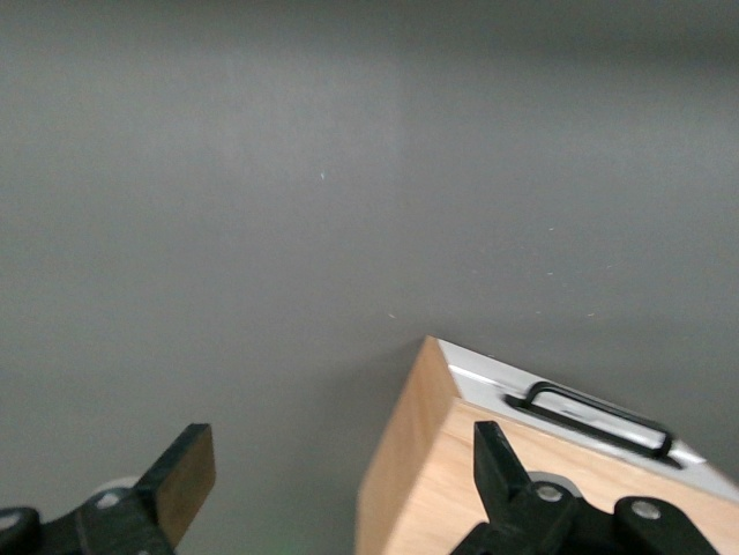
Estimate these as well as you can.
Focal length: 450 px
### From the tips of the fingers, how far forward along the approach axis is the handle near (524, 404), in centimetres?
28.5 centimeters.

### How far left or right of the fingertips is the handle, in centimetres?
Right 16.5 centimeters.

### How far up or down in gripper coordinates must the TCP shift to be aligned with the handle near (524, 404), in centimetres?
Down 8.7 centimeters.

